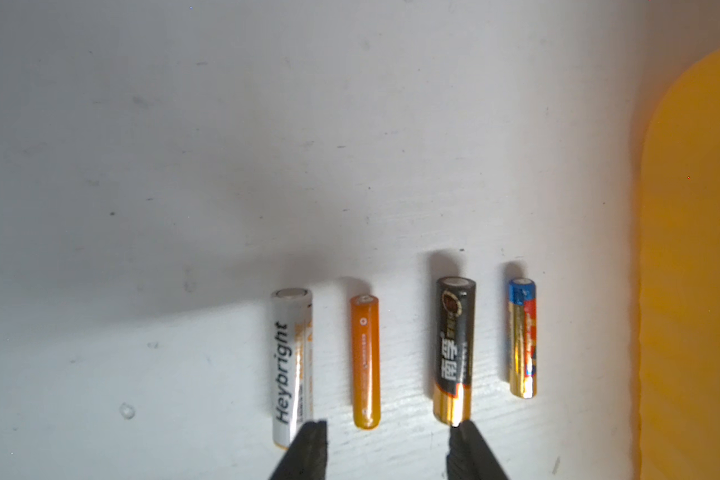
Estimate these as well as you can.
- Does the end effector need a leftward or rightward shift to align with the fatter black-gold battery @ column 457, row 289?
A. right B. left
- A
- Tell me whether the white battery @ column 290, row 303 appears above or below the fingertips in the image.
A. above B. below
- A
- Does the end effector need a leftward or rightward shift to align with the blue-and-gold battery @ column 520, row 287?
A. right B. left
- A
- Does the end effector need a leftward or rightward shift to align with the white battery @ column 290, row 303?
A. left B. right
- A
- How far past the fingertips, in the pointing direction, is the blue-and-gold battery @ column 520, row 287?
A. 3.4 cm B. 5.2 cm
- B
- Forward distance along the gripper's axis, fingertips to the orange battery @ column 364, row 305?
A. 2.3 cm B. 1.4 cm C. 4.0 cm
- C
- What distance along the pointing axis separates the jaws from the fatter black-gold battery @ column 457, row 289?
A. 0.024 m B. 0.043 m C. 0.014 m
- B
